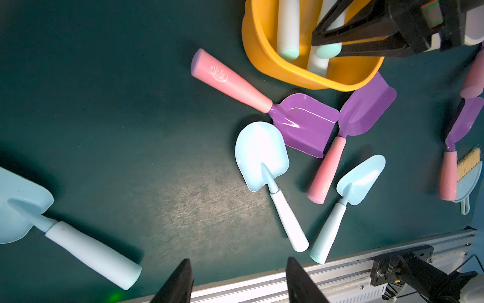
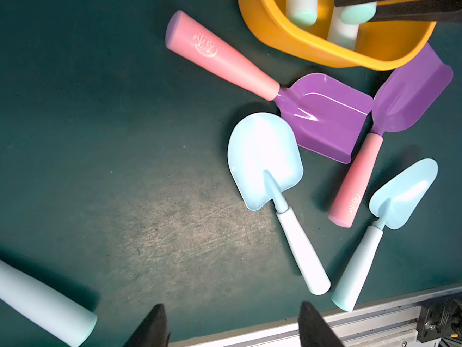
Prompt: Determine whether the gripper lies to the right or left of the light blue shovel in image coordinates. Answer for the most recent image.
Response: left

